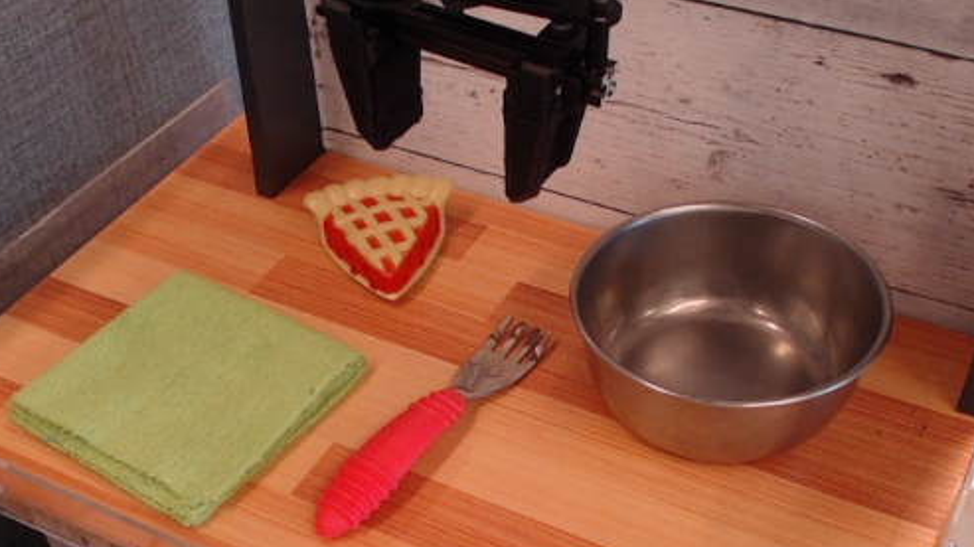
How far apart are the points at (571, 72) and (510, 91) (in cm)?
1.9
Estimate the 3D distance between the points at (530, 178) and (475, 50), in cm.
4.1
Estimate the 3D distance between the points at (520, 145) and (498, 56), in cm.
2.6
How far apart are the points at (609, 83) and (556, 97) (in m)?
0.017
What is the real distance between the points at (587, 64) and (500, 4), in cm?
2.9
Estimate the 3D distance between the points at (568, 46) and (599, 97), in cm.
1.7
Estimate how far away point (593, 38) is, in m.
0.335
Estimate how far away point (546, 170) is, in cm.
38.1
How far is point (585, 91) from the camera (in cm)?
34.5
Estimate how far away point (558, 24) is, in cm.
34.4
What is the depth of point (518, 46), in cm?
35.0
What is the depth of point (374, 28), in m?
0.364
